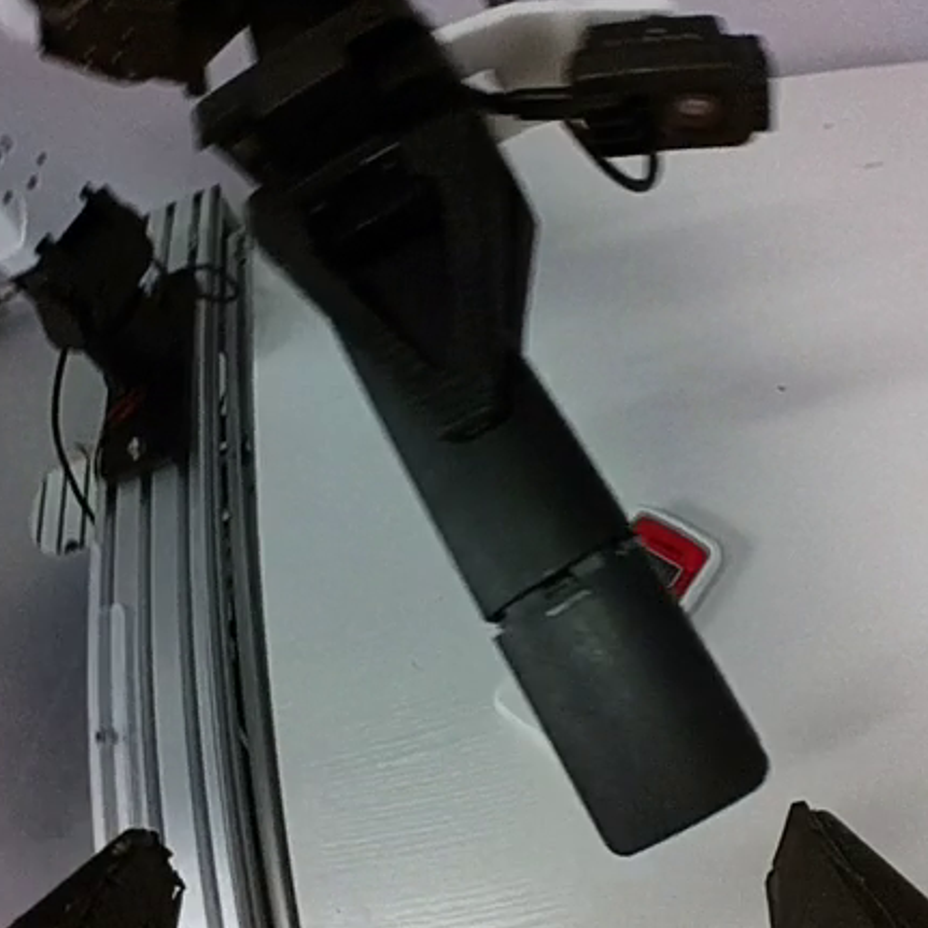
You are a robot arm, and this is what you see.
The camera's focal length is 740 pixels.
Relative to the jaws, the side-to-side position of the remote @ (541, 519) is 1.6cm right.
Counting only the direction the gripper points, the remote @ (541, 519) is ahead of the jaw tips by 7.6cm.
